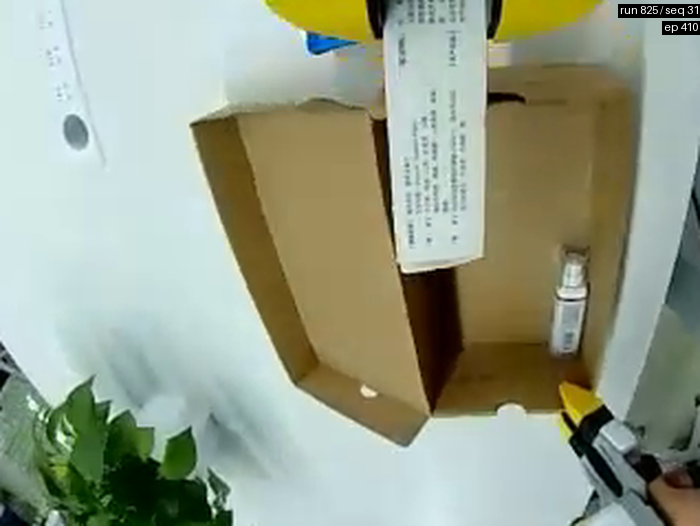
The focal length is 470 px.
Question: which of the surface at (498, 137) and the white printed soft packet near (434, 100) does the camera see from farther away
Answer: The surface at (498, 137)

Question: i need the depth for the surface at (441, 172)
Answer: Approx. 5.0 inches

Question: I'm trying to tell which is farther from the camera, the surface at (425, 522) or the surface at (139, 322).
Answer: The surface at (425, 522)

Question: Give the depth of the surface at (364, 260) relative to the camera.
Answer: Approx. 13.5 inches

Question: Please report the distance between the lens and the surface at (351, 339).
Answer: Approx. 17.0 inches

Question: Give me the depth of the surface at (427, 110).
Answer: Approx. 4.6 inches

